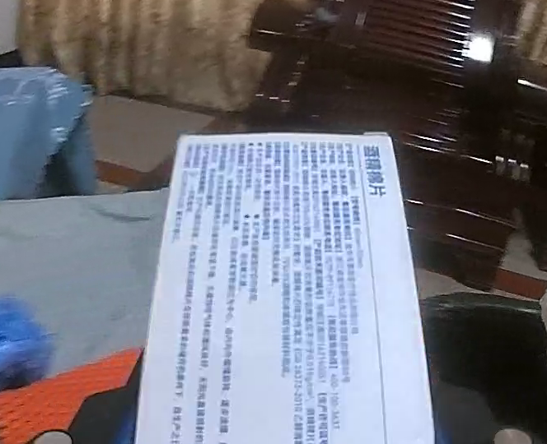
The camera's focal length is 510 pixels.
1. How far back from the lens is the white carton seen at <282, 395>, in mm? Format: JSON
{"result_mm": 87}
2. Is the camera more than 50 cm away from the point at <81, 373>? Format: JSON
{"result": false}
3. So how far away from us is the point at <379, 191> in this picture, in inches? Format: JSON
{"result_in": 4.4}
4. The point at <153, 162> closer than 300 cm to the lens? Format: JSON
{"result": true}
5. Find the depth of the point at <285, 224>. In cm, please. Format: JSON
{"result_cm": 10.8}
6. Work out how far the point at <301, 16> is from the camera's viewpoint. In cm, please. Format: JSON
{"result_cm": 119.1}
